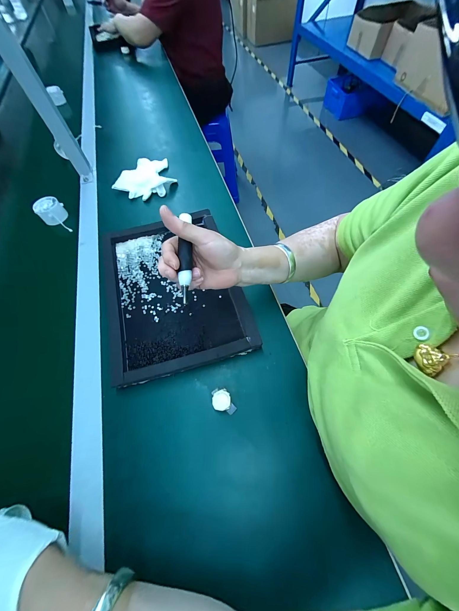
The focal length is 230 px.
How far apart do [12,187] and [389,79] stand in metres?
2.574

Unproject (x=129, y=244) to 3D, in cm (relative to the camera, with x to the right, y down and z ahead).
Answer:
(-19.7, -12.0, 45.0)

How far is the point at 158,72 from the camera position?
901 millimetres

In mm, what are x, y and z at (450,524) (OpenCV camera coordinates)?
(124, 123, 128)

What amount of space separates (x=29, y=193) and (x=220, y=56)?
4.490 ft

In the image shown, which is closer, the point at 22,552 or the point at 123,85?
the point at 22,552

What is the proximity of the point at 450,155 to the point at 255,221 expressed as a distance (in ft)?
4.683

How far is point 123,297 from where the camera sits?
396mm

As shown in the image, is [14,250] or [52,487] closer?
[52,487]

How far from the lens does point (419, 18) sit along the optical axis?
58.75 inches

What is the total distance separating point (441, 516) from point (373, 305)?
0.150m

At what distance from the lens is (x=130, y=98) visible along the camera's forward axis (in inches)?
31.16

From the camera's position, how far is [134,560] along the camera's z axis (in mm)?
233

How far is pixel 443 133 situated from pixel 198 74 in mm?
1365

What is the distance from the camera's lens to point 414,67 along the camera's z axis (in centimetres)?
133.5

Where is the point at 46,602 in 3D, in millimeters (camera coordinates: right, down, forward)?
(-151, 245, 188)

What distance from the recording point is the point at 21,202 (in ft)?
4.689

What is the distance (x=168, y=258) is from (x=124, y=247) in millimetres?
232

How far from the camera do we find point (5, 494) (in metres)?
0.397

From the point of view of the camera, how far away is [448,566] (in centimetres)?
12.5

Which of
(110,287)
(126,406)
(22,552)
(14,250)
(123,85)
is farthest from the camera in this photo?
(14,250)

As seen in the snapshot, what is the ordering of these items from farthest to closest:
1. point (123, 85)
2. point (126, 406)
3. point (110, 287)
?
point (123, 85)
point (110, 287)
point (126, 406)
